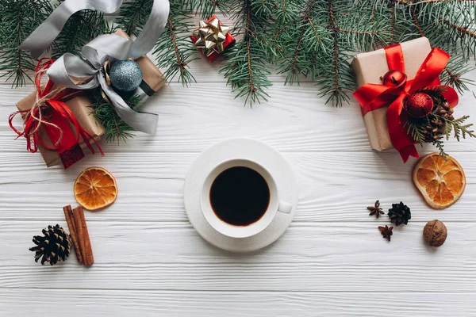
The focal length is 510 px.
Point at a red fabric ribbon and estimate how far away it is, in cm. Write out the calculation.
Position in the image: (401, 91)
Edges: (390, 139), (433, 48)
Size in pixels = √((433 − 390)² + (139 − 48)²) = 101 px
Real size ≈ 12.7 cm
Distance = focal length × real size / size in pixels = 510 × 12.7 / 101 = 64.1 cm
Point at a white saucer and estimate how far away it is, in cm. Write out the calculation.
Position in the image: (242, 154)
Edges: (226, 250), (252, 139)
Size in pixels = √((252 − 226)² + (250 − 139)²) = 114 px
Real size ≈ 15.2 cm
Distance = focal length × real size / size in pixels = 510 × 15.2 / 114 = 68.0 cm
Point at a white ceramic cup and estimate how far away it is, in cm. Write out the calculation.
Position in the image: (250, 227)
Edges: (200, 196), (292, 209)
Size in pixels = √((292 − 200)² + (209 − 196)²) = 93 px
Real size ≈ 11.8 cm
Distance = focal length × real size / size in pixels = 510 × 11.8 / 93 = 64.7 cm
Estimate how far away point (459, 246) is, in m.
0.705
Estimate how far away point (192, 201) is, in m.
0.689
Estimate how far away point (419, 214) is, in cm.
70.5
